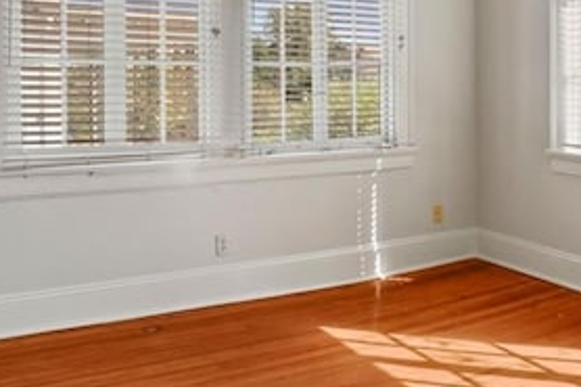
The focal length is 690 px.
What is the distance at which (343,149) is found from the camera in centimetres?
408

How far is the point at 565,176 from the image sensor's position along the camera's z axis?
3961 mm

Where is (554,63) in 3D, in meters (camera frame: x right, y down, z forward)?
(1.55, -0.76, 3.91)

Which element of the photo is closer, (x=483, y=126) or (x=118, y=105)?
(x=118, y=105)

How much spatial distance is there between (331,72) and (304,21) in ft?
1.14

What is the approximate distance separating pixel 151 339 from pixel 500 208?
236cm

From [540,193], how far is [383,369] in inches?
69.4

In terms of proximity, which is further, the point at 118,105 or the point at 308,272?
the point at 308,272

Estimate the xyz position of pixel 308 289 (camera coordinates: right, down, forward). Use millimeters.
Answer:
(106, 532, 4049)

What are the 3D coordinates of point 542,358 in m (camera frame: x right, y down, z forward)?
(1.09, 0.70, 3.07)

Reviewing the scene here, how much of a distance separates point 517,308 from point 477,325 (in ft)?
1.16

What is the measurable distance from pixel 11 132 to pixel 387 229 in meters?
2.23

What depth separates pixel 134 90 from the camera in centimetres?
346

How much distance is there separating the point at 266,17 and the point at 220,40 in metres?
0.30

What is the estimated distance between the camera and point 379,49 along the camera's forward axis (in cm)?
412

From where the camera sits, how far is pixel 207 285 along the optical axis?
12.4 feet

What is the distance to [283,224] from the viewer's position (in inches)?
156

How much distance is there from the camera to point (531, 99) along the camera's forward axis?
412 cm

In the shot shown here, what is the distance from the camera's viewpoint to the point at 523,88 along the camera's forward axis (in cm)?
417

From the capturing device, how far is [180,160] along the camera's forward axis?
3.61m
